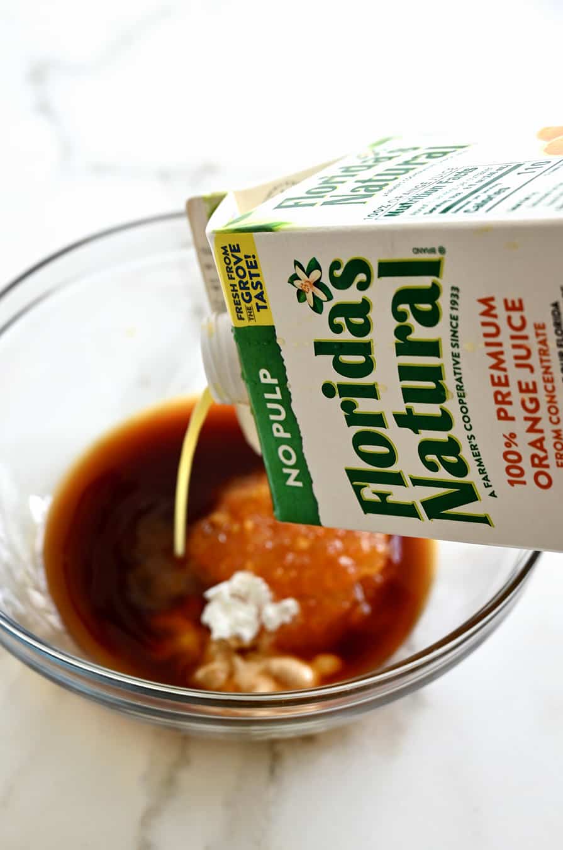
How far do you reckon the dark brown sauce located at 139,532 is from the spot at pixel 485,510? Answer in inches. 6.5 inches
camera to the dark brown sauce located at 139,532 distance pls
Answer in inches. 19.3 inches
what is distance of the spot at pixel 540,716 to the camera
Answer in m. 0.421 metres
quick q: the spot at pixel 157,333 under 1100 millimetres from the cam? Yes
